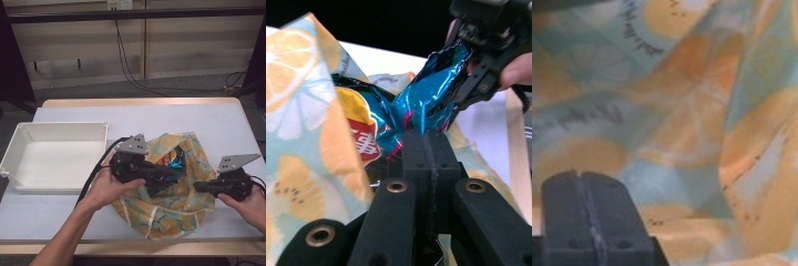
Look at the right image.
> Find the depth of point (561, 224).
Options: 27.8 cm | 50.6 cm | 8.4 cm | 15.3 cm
8.4 cm
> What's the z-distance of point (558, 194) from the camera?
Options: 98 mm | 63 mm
98 mm
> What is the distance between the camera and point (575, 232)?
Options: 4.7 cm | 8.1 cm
8.1 cm
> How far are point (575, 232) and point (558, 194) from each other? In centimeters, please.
1.9 cm
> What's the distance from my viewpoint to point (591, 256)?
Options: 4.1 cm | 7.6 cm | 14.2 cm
7.6 cm
